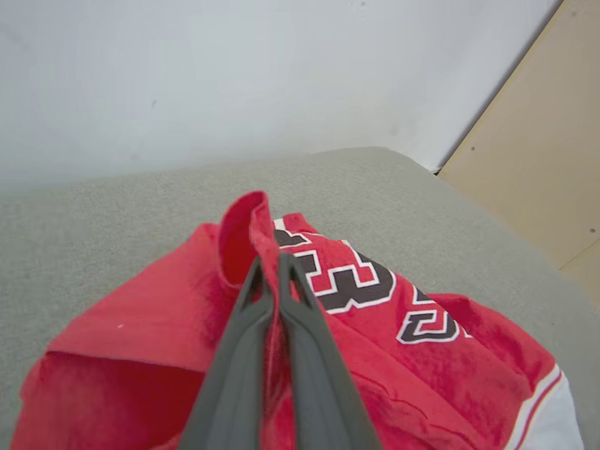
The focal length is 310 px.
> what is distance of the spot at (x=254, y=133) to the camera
0.622 m.
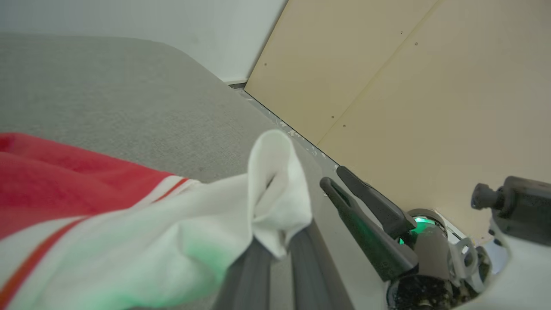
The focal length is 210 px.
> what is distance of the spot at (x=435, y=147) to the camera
1.155 m.
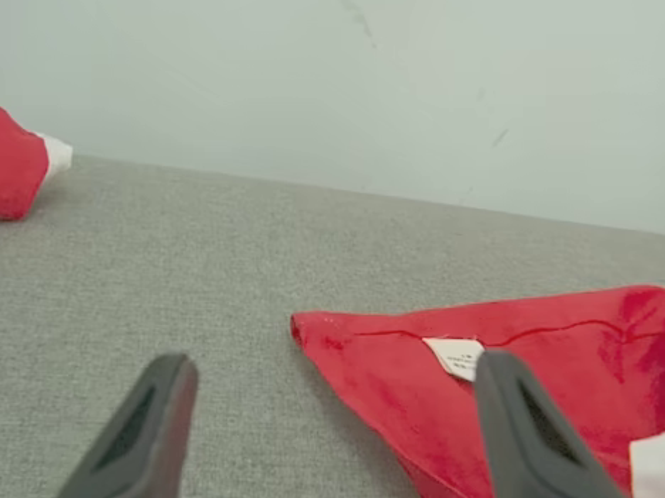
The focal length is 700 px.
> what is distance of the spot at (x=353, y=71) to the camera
0.634 m.
